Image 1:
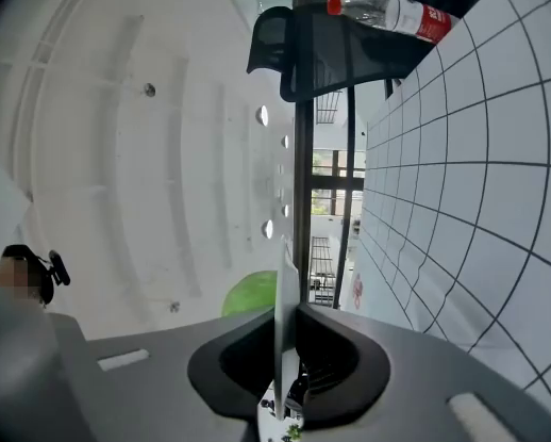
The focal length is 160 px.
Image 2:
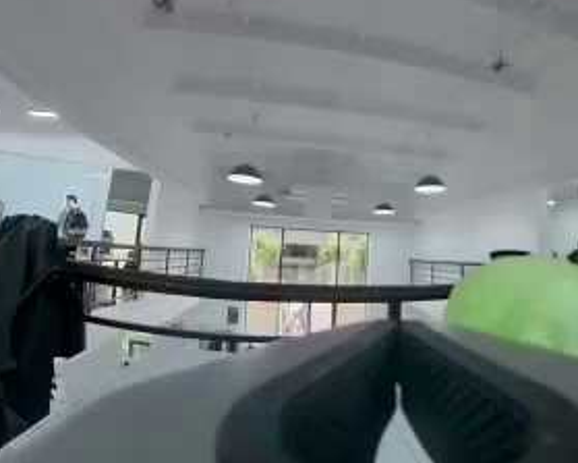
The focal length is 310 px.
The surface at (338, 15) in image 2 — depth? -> ~2.758 m.
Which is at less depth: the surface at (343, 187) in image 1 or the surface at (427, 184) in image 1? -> The surface at (427, 184) in image 1.
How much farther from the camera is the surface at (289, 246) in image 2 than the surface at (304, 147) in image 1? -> 6.218 m.
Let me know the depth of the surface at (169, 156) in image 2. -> ~5.689 m.
